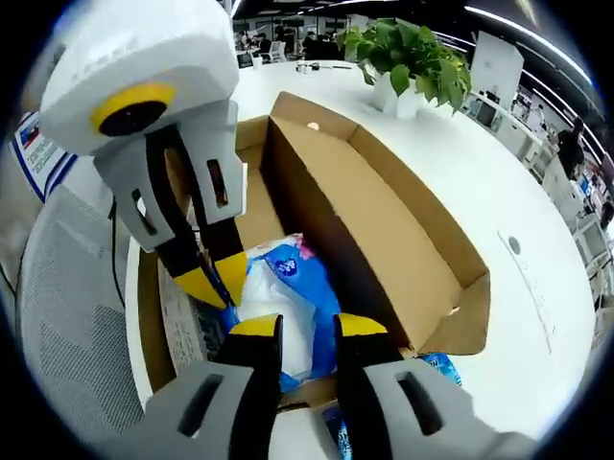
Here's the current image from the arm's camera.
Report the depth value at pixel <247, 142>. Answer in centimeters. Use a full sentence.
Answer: From the viewpoint of this photo, pixel <247, 142> is 25.2 centimeters away.
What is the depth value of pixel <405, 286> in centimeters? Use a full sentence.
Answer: Pixel <405, 286> is at a depth of 11.6 centimeters.
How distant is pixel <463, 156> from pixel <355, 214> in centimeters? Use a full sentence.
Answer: The real-world distance between pixel <355, 214> and pixel <463, 156> is approximately 44.1 centimeters.
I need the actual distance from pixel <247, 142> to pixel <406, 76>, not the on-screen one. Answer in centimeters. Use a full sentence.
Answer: Pixel <247, 142> and pixel <406, 76> are 35.4 centimeters apart.
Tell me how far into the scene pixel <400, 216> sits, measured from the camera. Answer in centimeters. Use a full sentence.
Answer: The range from the camera to pixel <400, 216> is 20.4 centimeters.
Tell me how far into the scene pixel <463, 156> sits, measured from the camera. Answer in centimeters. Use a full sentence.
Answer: The estimated depth of pixel <463, 156> from the camera is 36.6 centimeters.
